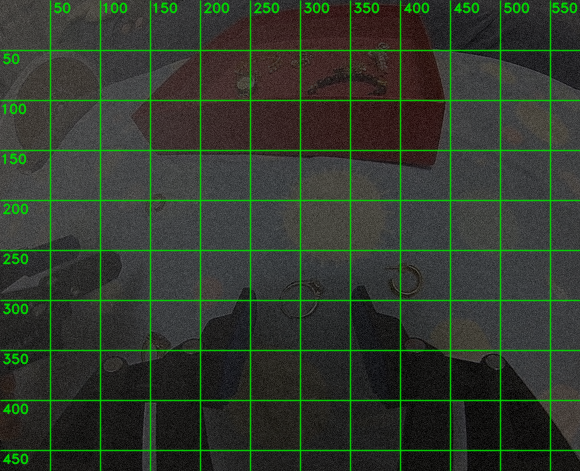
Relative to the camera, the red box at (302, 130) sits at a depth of 167 mm.
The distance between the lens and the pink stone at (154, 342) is 143 mm.
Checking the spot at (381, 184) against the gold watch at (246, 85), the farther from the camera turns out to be the gold watch at (246, 85).
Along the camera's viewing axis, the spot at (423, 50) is 195 mm out.
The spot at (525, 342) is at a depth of 97 mm.
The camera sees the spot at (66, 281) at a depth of 103 mm.
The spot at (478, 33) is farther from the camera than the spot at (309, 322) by 300 mm.
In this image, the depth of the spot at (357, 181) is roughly 167 mm.
